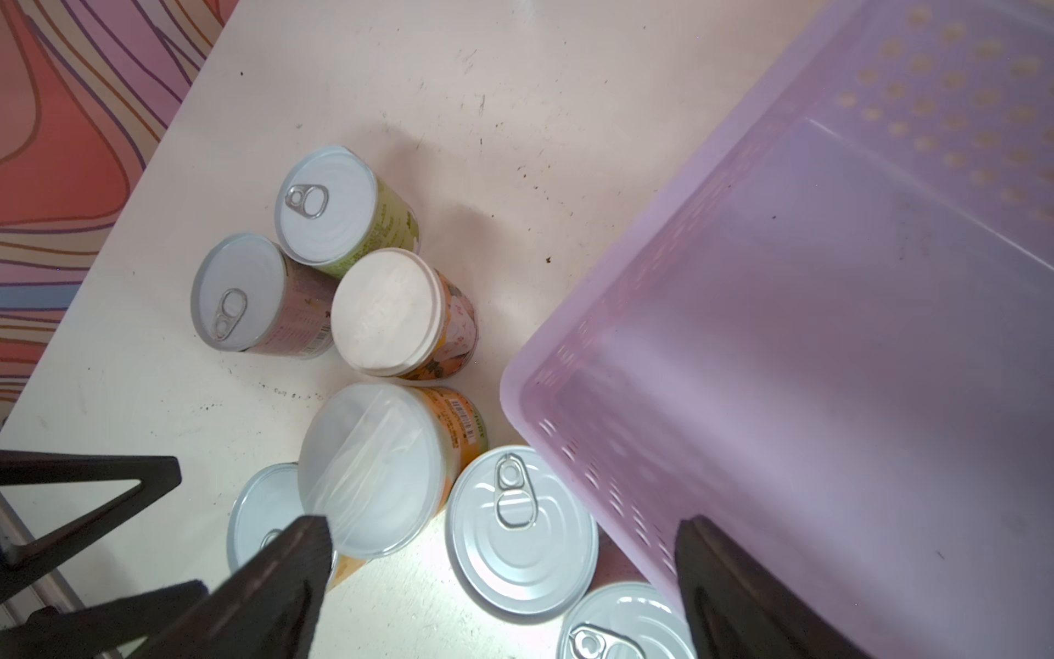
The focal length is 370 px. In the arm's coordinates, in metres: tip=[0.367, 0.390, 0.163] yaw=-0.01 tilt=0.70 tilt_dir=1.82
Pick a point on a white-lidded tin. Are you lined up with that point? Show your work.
White-lidded tin: pixel (521, 527)
Spot straight below the gripper: (551, 479)
Offset right in the image ~ -0.015 m
Offset up in the image ~ -0.021 m
Image right, in the arm's axes = (cos(yaw), sin(yaw)) = (cos(-0.01), sin(-0.01)) = (1.000, -0.010)
Image up, in the arm's axes = (-sin(yaw), cos(yaw)) = (0.010, 1.000)
Move = offset right * image right + offset up * image up = -0.015 * (1.000, -0.010) + (-0.021) * (0.010, 1.000) = (-0.015, -0.021) m
Goal = tip + move = (0.367, 0.390) + (-0.015, -0.021) = (0.352, 0.369) m
Length of the move = sqrt((-0.015)**2 + (-0.021)**2) = 0.026 m
Lined up (within 0.02 m)? 0.026 >= 0.02, so no
